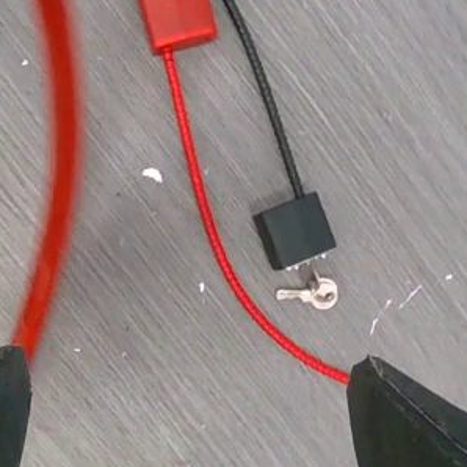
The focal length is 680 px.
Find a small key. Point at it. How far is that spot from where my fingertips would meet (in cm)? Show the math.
Where the fingertips would meet: at (186, 364), depth ≈ 14.9 cm
Small key: at (320, 293), depth ≈ 35.9 cm
Forward = object depth - fingertip depth = 35.9 - 14.9 = 21.0 cm
Right of the fingertips ≈ 6.6 cm
Down from the fingertips ≈ -1.3 cm
Straight-line distance = √(forward² + right² + down²) = √(21.0² + 6.6² + (-1.3)²) = 22.1 cm
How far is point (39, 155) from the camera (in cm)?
33.6
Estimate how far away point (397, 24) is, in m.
0.362
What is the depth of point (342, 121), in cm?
36.0
